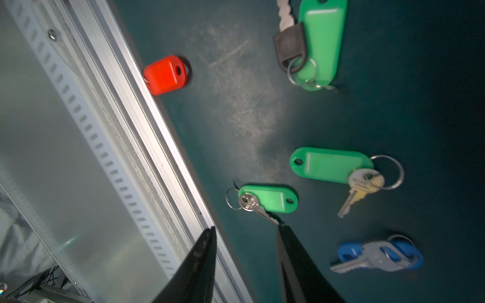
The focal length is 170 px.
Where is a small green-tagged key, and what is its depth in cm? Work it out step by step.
Location: (324, 164)
Opposite edges: (330, 181), (333, 149)
Size in pixels = sqrt((333 - 330)**2 + (181 - 149)**2) = 32 px
Actual size ~ 2.1 cm
Depth = focal length * actual size / size in pixels = 170 * 2.1 / 32 = 11.2 cm
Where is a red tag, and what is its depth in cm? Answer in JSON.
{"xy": [165, 74], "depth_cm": 13.0}
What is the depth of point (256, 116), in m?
0.12
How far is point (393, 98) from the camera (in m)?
0.09
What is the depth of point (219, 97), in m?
0.13
